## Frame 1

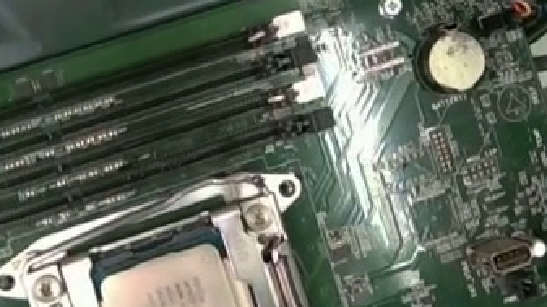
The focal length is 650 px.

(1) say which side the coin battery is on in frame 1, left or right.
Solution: Right
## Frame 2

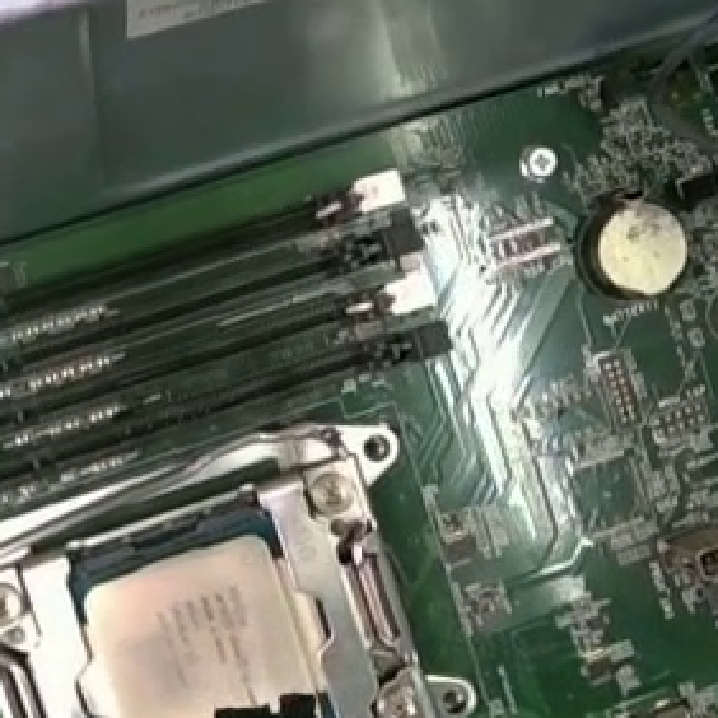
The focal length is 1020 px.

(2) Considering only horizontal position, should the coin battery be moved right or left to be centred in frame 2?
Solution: Left
